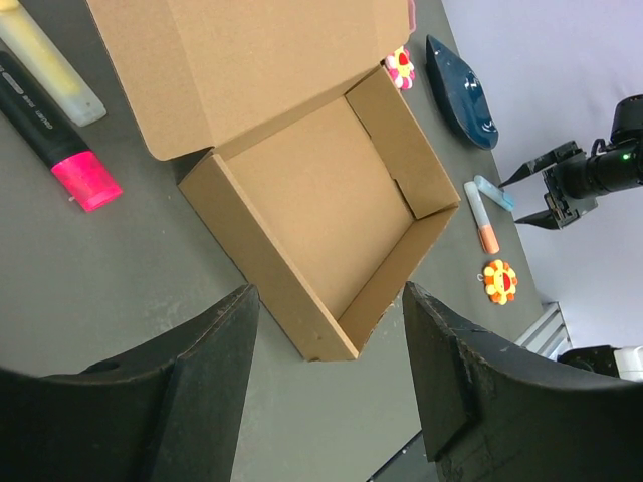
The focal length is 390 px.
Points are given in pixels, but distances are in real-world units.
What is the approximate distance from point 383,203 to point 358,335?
0.614ft

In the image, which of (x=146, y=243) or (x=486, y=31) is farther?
(x=486, y=31)

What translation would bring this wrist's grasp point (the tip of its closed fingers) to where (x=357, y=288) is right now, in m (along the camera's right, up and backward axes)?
(0.030, -0.029, -0.253)

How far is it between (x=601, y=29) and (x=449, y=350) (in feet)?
2.589

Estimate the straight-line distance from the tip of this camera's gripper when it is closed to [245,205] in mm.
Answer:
133

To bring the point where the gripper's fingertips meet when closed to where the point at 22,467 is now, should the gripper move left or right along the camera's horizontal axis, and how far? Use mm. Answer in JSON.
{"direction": "left", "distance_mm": 34}

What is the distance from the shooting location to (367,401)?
1.235ft

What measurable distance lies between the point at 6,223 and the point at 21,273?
1.19 inches

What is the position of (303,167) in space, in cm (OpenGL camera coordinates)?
(-2.3, 7.5, -39.4)

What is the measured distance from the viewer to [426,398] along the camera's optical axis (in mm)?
110

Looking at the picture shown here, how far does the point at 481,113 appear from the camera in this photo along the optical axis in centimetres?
67.8

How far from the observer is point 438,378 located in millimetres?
98

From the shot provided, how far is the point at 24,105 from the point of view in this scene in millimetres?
232

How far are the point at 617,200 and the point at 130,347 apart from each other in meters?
0.750

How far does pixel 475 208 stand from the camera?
616mm

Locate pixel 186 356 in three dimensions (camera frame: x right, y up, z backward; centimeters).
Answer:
(-2.8, -2.3, -7.9)

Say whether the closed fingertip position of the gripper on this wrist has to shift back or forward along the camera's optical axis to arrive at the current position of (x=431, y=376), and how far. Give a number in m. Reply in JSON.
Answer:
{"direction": "back", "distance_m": 0.045}

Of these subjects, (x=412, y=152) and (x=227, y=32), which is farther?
(x=412, y=152)

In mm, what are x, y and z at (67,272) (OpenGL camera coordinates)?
(-158, -19, -237)

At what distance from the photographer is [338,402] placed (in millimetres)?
352

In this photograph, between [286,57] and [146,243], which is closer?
[146,243]

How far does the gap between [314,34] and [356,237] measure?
0.648ft

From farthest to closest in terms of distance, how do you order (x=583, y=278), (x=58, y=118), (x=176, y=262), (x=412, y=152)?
(x=583, y=278)
(x=412, y=152)
(x=176, y=262)
(x=58, y=118)

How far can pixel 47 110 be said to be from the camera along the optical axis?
23.9 cm

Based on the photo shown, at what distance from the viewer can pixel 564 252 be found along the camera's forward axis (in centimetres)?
73.2

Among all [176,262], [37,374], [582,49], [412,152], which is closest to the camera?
[37,374]

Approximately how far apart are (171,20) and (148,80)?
1.62 inches
